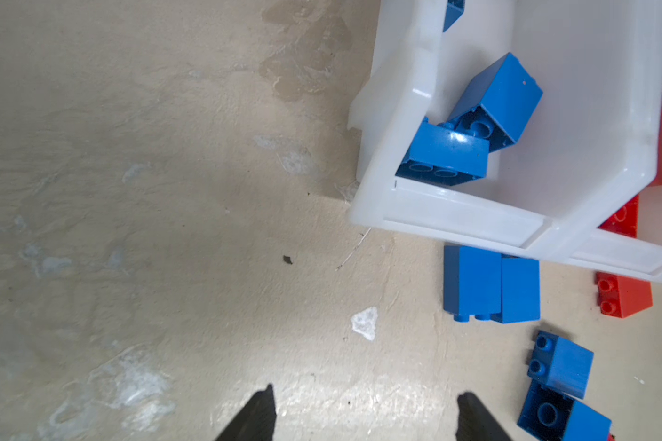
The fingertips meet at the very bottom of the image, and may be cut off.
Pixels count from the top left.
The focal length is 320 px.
Prompt: How far apart sideways are the gripper tips and the blue brick at <559, 368>, and in what direction?
Response: Right: 13 centimetres.

Prompt: Looking down the gripper's axis, how far ahead of the tips is the blue brick at <559, 368>?
Response: 9 centimetres.

Prompt: Quick one: lateral offset from the jaws to the square blue lego at <472, 267>?
Response: Right: 6 centimetres.

